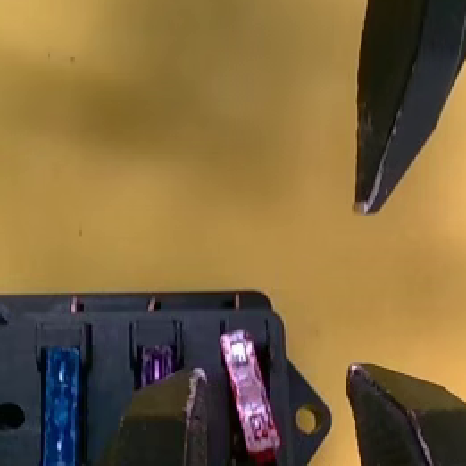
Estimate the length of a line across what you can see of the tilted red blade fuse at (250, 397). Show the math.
Real size ≈ 2.3 cm
Edges: (232, 333), (268, 462)
Size in pixels = √((268 − 232)² + (462 − 333)²) = 134 px
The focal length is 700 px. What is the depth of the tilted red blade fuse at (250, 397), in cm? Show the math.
Depth = focal length × real size / size in pixels = 700 × 2.3 / 134 = 12.0 cm
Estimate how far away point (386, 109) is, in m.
0.121
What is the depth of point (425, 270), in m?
0.155
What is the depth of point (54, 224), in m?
0.150
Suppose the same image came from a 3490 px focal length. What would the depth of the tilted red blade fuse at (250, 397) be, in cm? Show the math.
Depth = focal length × real size / size in pixels = 3490 × 2.3 / 134 = 59.9 cm
